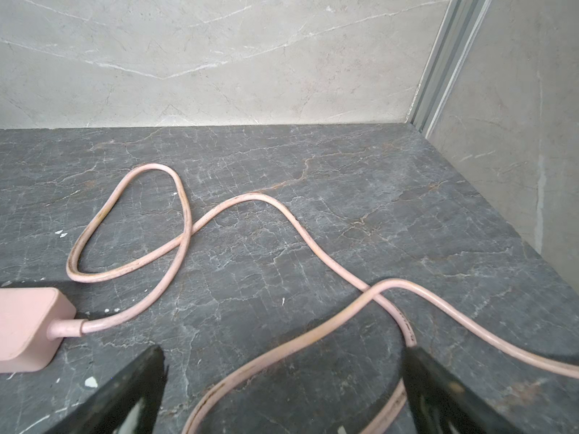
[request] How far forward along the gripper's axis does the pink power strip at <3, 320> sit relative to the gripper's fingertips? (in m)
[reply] 0.05 meters
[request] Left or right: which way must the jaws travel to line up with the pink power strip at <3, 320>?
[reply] left
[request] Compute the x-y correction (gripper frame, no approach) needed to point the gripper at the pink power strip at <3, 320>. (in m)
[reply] 0.18 meters left, 0.04 meters down
